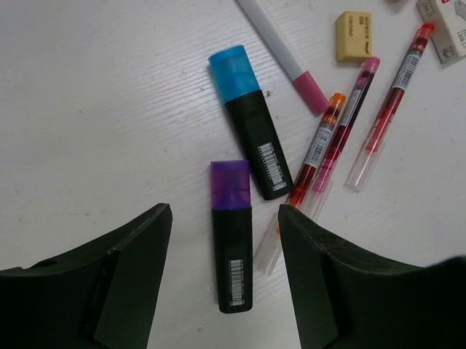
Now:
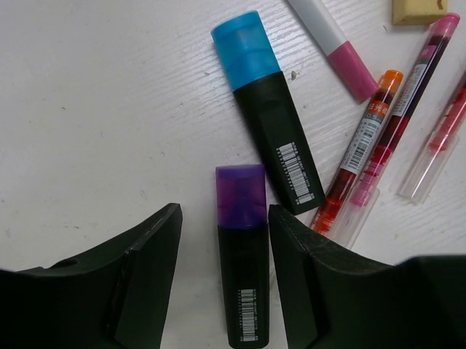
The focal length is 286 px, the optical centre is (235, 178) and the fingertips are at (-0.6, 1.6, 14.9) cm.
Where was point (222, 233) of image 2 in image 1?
[215, 213]
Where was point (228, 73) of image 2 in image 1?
[221, 89]
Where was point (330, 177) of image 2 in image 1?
[296, 171]
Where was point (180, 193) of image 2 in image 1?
[179, 183]
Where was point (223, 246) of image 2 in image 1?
[217, 224]
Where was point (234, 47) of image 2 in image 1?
[225, 70]
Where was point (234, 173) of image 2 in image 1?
[225, 166]
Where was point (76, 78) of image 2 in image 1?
[92, 87]
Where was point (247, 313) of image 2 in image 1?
[236, 281]
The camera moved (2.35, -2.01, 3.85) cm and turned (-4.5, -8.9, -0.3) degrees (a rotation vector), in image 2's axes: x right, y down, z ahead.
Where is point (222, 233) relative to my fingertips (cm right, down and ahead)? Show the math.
Match in image 1: (215, 213)
Lens distortion: small
Without the rotation = (215, 213) rotated by (4.5, 8.9, 0.3) degrees = (259, 190)
Disparity in y = 190 − 233 = -43 px
Pixels from centre = 190 − 178 = 12 px
Depth = (focal length × move down − pixels from centre × move ahead) / disparity = (286 × (-2.01) − 12 × 3.85) / (-43) = (-574.86 − 46.2) / (-43) = -621.06 / (-43) = 14.4 cm
Right of the camera = (x − centre x) × depth / focal length = (222 − 235) × 14.4 / 286 = -0.7 cm
Down from the camera = (y − centre y) × depth / focal length = (233 − 178) × 14.4 / 286 = 2.8 cm
Offset = (right, down, depth) − fingertips = (-0.7, 2.8, 14.4) − (-0.6, 1.6, 14.9) = (-0.1, 1.2, -0.5) cm
Between the fingers? yes
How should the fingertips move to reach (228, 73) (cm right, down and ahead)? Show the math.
Match in image 1: (221, 89)
Lens distortion: small
Without the rotation = (221, 89) rotated by (4.5, 8.9, 0.3) degrees = (266, 63)
Disparity in x = 266 − 228 = 38 px
Pixels from centre = 266 − 235 = 31 px
Depth = (focal length × move right − pixels from centre × move ahead) / disparity = (286 × 2.35 − 31 × 3.85) / 38 = (672.1 − 119.35) / 38 = 552.75 / 38 = 14.5 cm
Right of the camera = (x − centre x) × depth / focal length = (228 − 235) × 14.5 / 286 = -0.4 cm
Down from the camera = (y − centre y) × depth / focal length = (73 − 178) × 14.5 / 286 = -5.3 cm
Offset = (right, down, depth) − fingertips = (-0.4, -5.3, 14.5) − (-0.6, 1.6, 14.9) = (0.2, -6.9, -0.4) cm
Between the fingers? no
